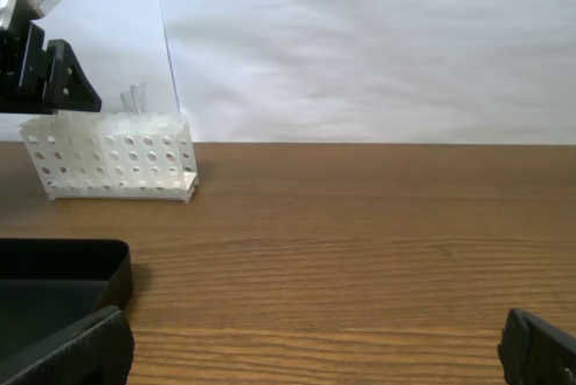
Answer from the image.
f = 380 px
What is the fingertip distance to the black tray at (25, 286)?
About 14.2 in.
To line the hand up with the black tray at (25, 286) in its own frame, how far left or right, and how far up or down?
Left 10.5 in; down 5.8 in.
